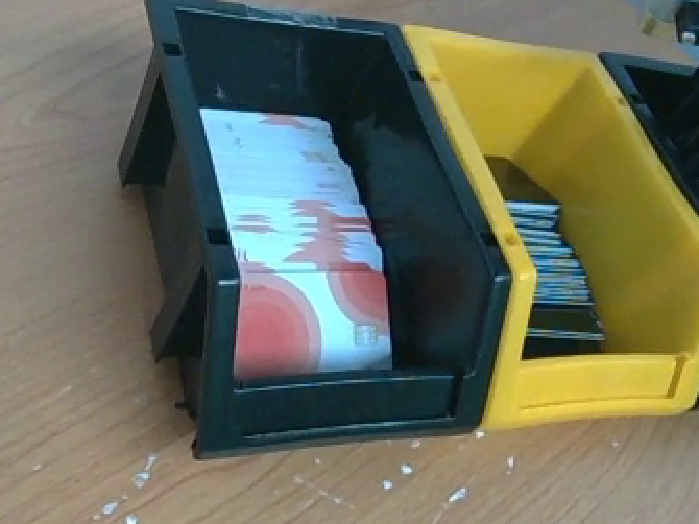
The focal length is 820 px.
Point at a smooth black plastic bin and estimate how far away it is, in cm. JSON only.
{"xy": [347, 72], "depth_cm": 37.9}
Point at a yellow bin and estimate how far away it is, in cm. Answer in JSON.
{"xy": [537, 107], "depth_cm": 42.9}
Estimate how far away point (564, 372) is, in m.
0.33
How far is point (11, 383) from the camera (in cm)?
30.4
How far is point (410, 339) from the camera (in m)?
0.35
